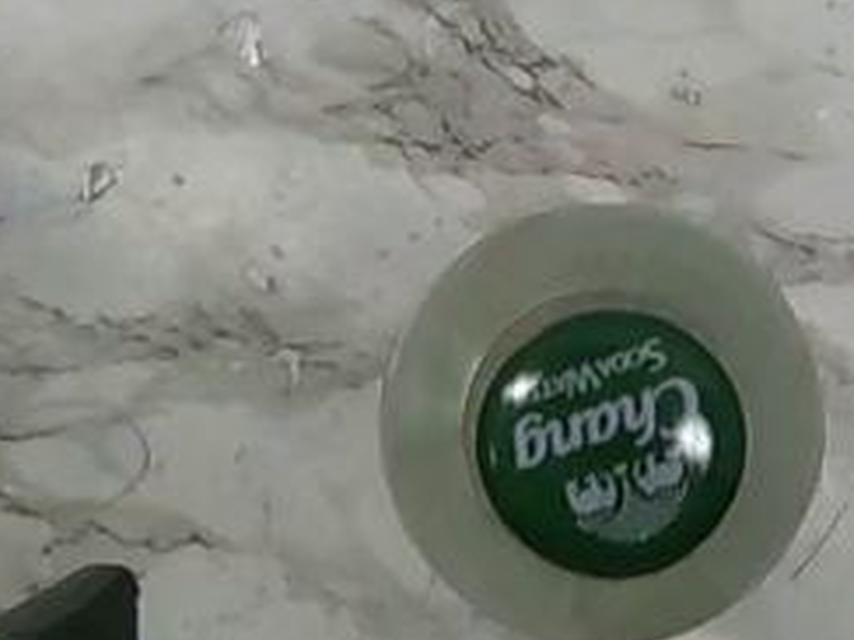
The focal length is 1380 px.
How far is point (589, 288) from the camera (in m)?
0.163
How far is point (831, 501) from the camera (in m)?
0.302
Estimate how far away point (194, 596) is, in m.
0.304
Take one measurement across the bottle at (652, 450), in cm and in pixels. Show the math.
Actual size ≈ 5.6 cm
Endpoints: (411, 330), (796, 523)
Apparent size = √((796 - 411)² + (523 - 330)²) = 431 px
